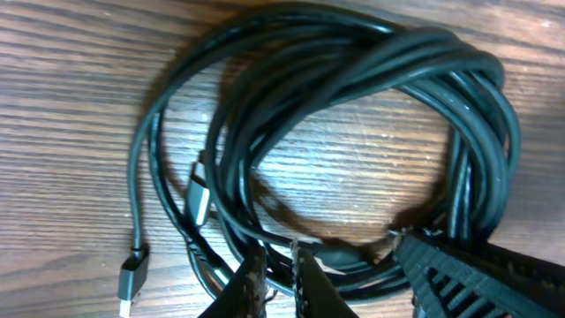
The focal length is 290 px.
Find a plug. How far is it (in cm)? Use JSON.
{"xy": [134, 266], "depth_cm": 13.2}
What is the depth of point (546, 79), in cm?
9.9
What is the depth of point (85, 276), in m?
0.15
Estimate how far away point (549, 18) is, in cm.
8.7
